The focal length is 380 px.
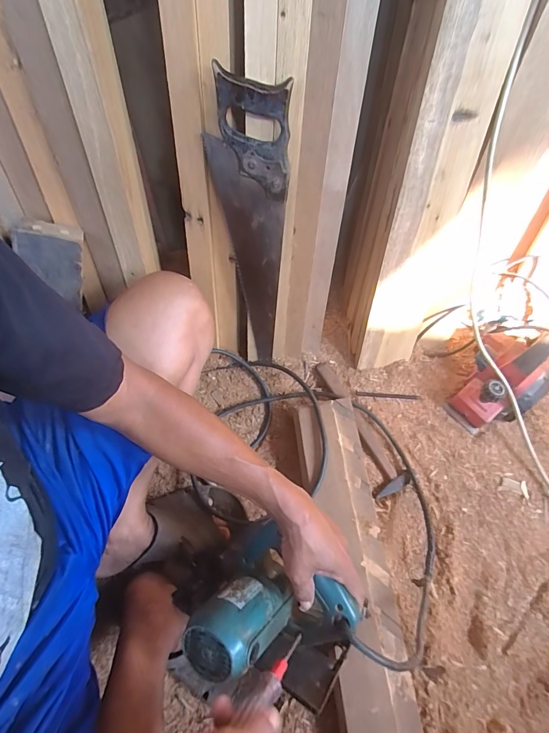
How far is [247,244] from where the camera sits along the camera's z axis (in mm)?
593

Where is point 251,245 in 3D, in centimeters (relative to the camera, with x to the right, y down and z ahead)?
(-3.6, -18.9, 59.3)

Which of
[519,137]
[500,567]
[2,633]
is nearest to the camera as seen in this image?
[2,633]

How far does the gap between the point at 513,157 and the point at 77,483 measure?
30.94 inches

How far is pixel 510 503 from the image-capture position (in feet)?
2.278

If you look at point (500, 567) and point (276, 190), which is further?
point (500, 567)

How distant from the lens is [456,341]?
2.801 feet

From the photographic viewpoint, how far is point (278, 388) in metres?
0.779

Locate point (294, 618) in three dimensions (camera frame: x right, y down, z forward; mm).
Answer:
(26, 324, 488)

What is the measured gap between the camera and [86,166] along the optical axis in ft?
1.519

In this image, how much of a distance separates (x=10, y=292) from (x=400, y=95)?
2.093ft

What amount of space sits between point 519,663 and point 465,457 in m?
0.322

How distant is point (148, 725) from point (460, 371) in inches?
30.55

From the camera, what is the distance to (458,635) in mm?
610

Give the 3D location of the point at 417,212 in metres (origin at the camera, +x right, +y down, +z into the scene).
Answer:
(0.228, -0.245, 0.603)

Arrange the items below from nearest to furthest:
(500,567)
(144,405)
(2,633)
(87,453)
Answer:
(2,633) → (144,405) → (87,453) → (500,567)

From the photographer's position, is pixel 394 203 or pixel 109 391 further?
pixel 394 203

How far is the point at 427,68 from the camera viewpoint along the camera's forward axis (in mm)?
502

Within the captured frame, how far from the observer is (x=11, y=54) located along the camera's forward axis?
383mm

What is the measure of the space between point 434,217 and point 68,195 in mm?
538

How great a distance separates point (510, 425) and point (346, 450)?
1.189 feet

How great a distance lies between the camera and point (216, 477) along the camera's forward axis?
1.432ft

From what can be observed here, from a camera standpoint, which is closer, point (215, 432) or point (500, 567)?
point (215, 432)
